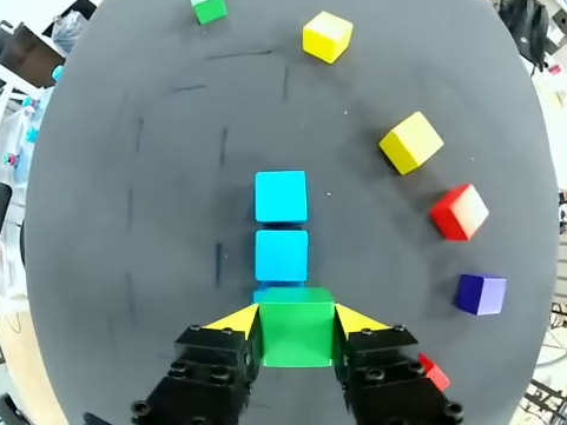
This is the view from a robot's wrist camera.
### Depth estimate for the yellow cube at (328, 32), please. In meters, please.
approximately 0.155 m

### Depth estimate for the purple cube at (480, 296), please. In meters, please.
approximately 0.140 m

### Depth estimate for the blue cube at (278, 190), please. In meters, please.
approximately 0.145 m

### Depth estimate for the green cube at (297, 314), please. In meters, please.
approximately 0.093 m

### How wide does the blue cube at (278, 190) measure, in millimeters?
approximately 30 mm

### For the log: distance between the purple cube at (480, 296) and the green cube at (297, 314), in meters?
approximately 0.145 m

